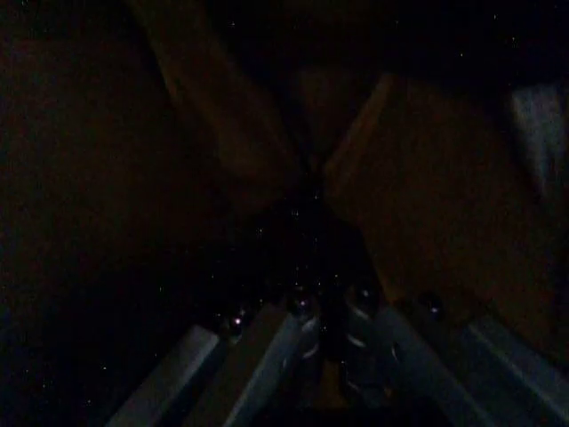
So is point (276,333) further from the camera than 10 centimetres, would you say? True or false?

False.

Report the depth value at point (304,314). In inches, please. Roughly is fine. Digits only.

3

